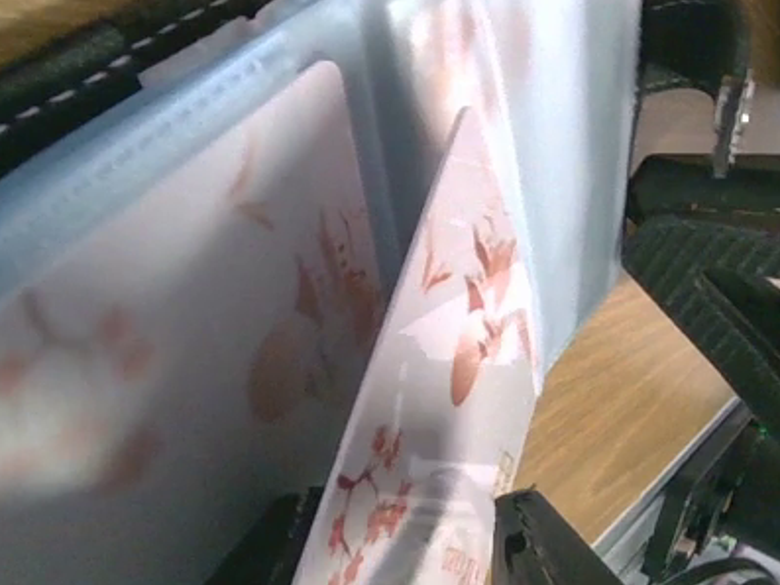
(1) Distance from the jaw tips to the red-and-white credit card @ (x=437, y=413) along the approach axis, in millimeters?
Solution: approximately 8 millimeters
